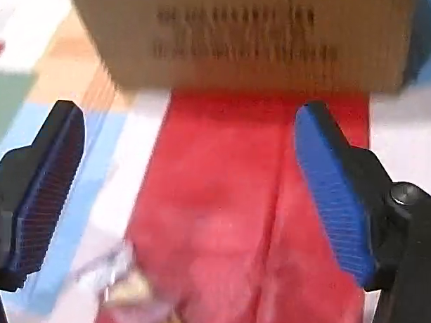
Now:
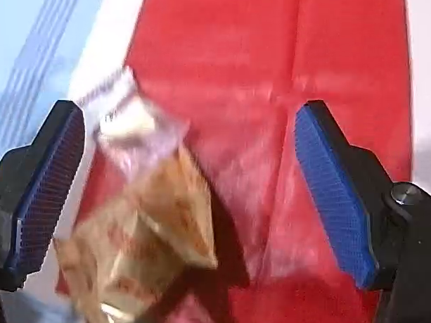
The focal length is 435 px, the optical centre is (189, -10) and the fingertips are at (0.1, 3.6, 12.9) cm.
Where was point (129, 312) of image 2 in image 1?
out of view
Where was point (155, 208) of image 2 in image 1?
out of view
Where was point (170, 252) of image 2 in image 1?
out of view
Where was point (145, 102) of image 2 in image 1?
[143, 274]
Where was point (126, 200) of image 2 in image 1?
out of view
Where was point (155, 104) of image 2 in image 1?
[151, 276]
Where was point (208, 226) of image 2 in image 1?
out of view
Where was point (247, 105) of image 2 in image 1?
[230, 277]
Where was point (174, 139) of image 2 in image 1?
[167, 306]
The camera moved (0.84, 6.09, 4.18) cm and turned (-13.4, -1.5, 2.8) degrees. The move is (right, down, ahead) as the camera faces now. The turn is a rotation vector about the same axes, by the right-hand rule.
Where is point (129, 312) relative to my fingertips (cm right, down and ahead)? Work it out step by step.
In image 1: out of view, so can't triangulate
Depth ~ 13.5 cm
Right of the camera ~ -2.3 cm
Down from the camera ~ 12.6 cm
Offset = (right, down, depth) - fingertips = (-2.3, 12.6, 13.5) - (0.1, 3.6, 12.9) = (-2.4, 9.0, 0.6) cm
Would the fingertips close on that exact spot? no
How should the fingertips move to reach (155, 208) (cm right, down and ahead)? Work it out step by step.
In image 1: out of view, so can't triangulate
Depth ~ 15.0 cm
Right of the camera ~ -1.3 cm
Down from the camera ~ 8.3 cm
Offset = (right, down, depth) - fingertips = (-1.3, 8.3, 15.0) - (0.1, 3.6, 12.9) = (-1.4, 4.7, 2.1) cm
Would the fingertips close on that exact spot? no
